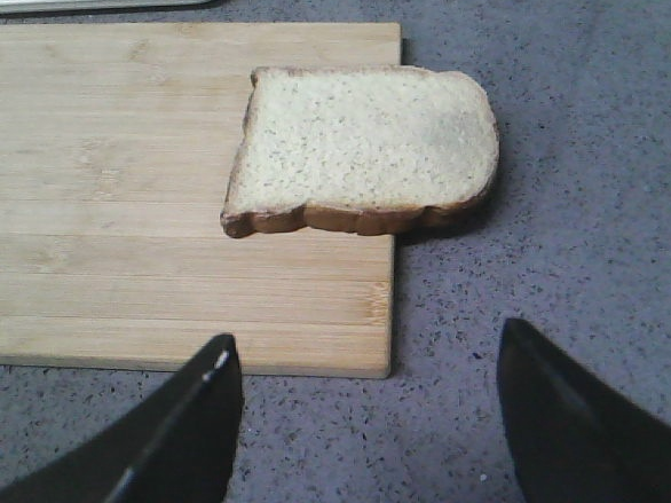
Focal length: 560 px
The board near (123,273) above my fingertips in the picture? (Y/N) Y
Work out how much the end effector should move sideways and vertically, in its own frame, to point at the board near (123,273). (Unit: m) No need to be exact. left: 0.12 m, down: 0.05 m
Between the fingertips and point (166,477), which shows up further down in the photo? point (166,477)
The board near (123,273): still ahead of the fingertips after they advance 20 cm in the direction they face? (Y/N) N
